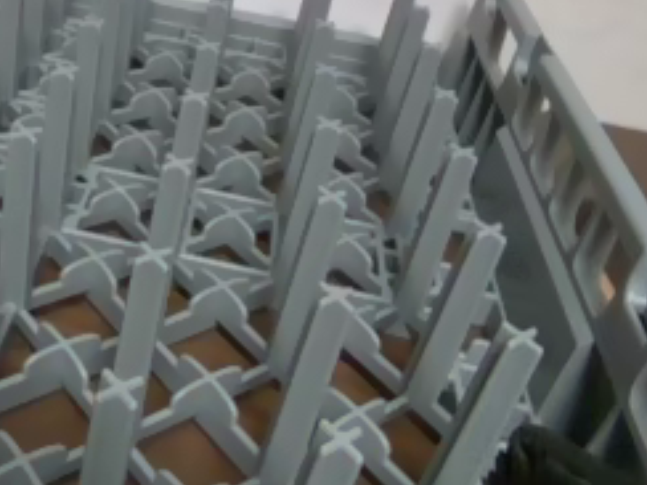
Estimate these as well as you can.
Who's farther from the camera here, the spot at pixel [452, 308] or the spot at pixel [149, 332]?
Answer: The spot at pixel [452, 308]
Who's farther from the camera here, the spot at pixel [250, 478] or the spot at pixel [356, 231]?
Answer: The spot at pixel [356, 231]
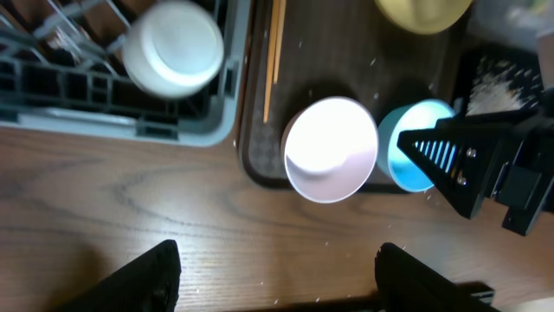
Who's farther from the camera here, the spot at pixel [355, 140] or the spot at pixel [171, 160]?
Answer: The spot at pixel [355, 140]
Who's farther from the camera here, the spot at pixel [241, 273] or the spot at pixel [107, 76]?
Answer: The spot at pixel [241, 273]
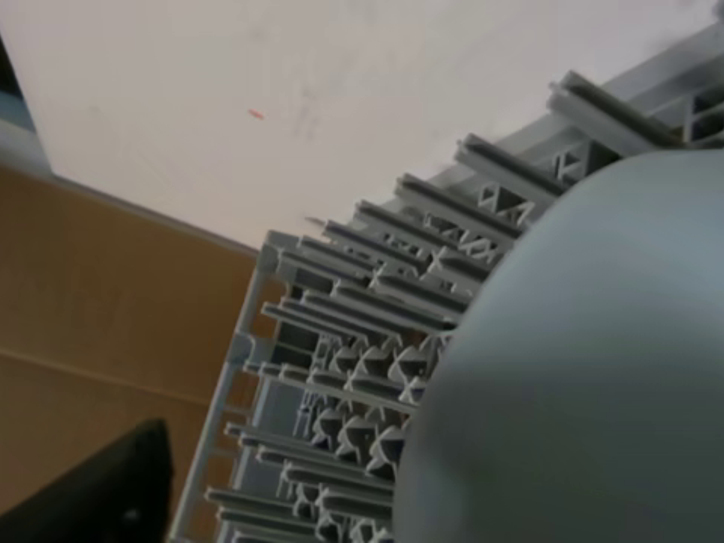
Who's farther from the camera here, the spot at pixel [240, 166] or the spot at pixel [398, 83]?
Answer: The spot at pixel [240, 166]
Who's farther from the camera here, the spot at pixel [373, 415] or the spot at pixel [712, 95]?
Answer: The spot at pixel [373, 415]
